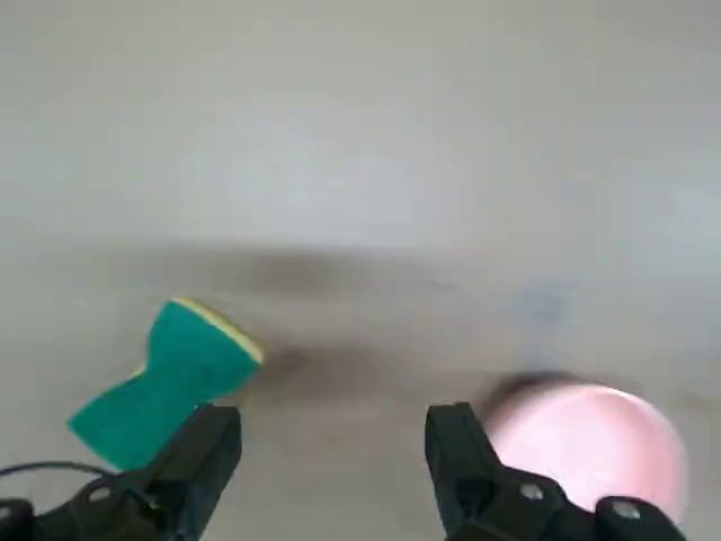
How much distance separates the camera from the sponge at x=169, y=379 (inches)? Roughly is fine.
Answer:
11 in
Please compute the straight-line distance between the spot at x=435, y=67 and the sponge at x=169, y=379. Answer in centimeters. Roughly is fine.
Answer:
27 cm
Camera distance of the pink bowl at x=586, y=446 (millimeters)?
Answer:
324 mm
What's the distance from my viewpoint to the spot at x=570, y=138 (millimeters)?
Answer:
306 mm
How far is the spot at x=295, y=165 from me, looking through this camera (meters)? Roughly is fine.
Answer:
0.29 m
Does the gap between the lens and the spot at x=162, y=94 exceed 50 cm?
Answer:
No
